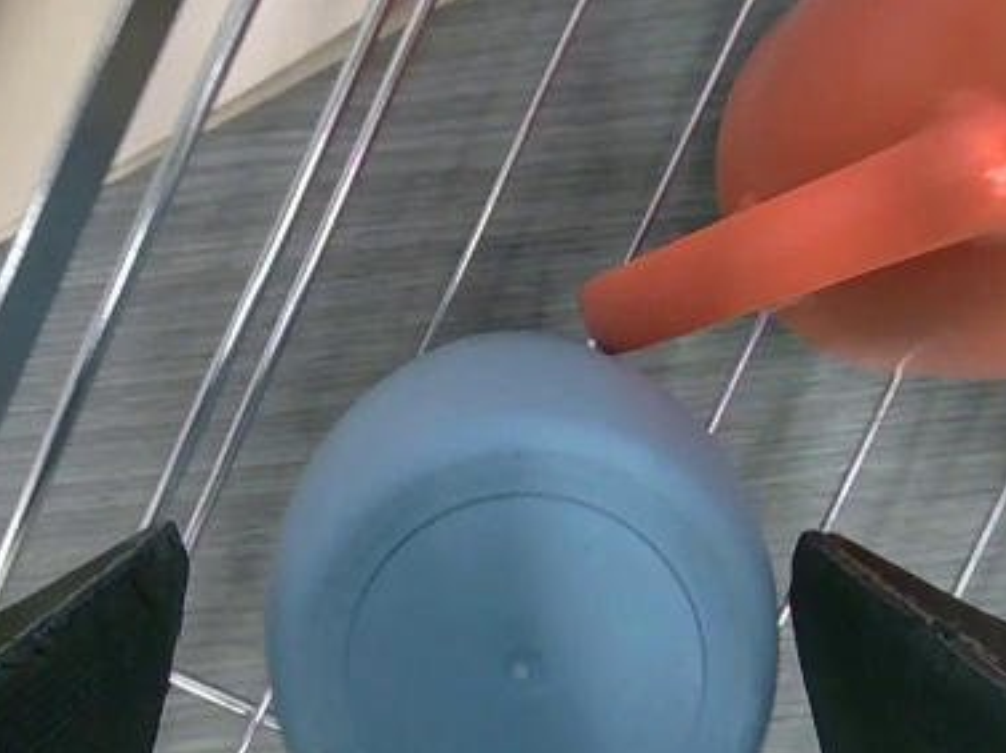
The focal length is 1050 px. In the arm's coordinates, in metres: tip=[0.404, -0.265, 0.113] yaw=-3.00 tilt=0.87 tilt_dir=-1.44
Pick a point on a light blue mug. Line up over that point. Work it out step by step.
Light blue mug: pixel (524, 596)
Spot straight below the gripper: (499, 556)
Error right in the picture ≈ 0.002 m
Error up in the picture ≈ 0.003 m
Picture right, in the arm's axes = (cos(yaw), sin(yaw)) = (cos(-3.00), sin(-3.00)) = (-0.990, -0.141)
Picture up, in the arm's axes = (-sin(yaw), cos(yaw)) = (0.141, -0.990)
Move = error right * picture right + error up * picture up = 0.002 * (-0.990, -0.141) + 0.003 * (0.141, -0.990) = (-0.002, -0.003) m
Target = tip + move = (0.404, -0.265) + (-0.002, -0.003) = (0.402, -0.268) m
Distance to move = sqrt((-0.002)^2 + (-0.003)^2) = 0.004 m
Already lined up (within 0.02 m)? 0.004 < 0.02, so yes
